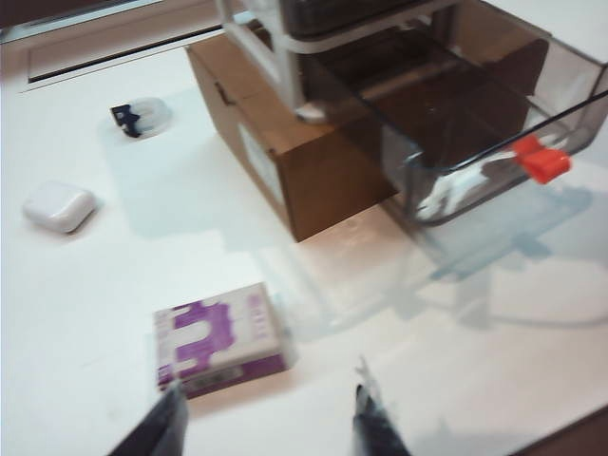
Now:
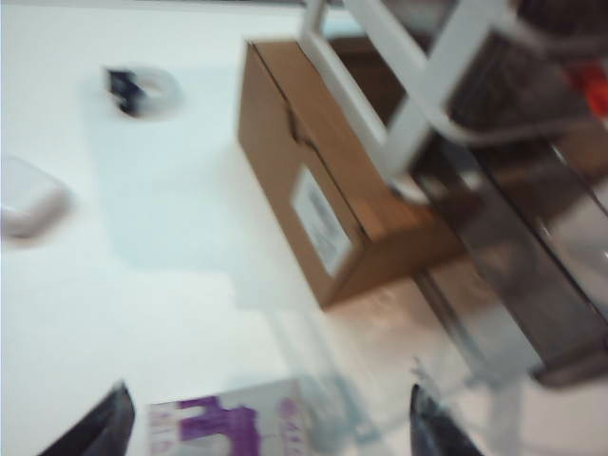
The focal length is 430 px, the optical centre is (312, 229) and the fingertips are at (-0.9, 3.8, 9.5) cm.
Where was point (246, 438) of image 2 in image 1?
[221, 322]
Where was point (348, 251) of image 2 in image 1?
[278, 175]
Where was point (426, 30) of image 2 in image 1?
out of view
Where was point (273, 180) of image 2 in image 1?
[239, 150]
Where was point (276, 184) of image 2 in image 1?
[241, 153]
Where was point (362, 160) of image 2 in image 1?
[276, 103]
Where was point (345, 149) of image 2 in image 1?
[262, 99]
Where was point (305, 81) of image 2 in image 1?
[230, 59]
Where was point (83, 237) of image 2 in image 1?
[110, 225]
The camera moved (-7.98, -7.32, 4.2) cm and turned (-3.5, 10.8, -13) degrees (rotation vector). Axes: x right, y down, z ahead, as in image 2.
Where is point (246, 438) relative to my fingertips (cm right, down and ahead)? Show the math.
In image 1: (221, 322)
Lens distortion: small
Corrected for the turn = (221, 322) rotated by (3.5, -10.8, 13) degrees = (117, 267)
Shift in y = 267 − 438 = -171 px
Pixels from centre = 267 − 229 = 38 px
Depth = (focal length × move down − pixels from centre × move ahead) / shift = (430 × (-7.32) − 38 × 4.2) / (-171) = (-3147.6 − 159.6) / (-171) = -3307.2 / (-171) = 19.3 cm
Right of the camera = (x − centre x) × depth / focal length = (246 − 312) × 19.3 / 430 = -3.0 cm
Down from the camera = (y − centre y) × depth / focal length = (438 − 229) × 19.3 / 430 = 9.4 cm
From the fingertips = (right, down, depth) − fingertips = (-3.0, 9.4, 19.3) − (-0.9, 3.8, 9.5) = (-2.1, 5.6, 9.8) cm
Between the fingers? no
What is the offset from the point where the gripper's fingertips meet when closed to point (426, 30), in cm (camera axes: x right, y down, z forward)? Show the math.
In image 1: out of view, so can't triangulate
Depth ≈ 21.6 cm
Right of the camera = (x − centre x) × depth / focal length = (426 − 312) × 21.6 / 430 = 5.7 cm
Down from the camera = (y − centre y) × depth / focal length = (30 − 229) × 21.6 / 430 = -10.0 cm
From the fingertips = (right, down, depth) − fingertips = (5.7, -10.0, 21.6) − (-0.9, 3.8, 9.5) = (6.6, -13.8, 12.1) cm
Between the fingers? no
